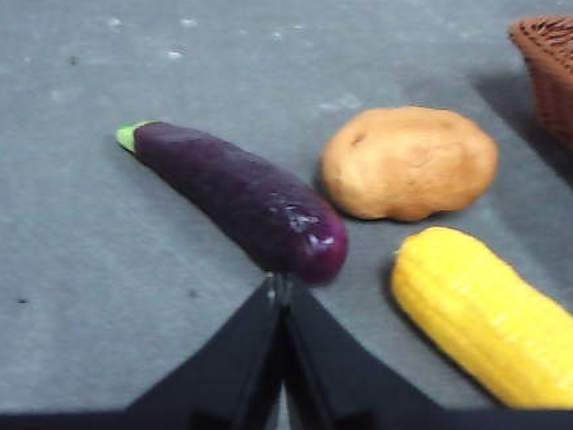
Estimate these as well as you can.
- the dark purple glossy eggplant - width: 4.2 cm
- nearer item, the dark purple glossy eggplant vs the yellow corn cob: the yellow corn cob
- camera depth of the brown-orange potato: 30.7 cm
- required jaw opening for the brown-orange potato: 6.2 cm
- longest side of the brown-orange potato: 9.5 cm
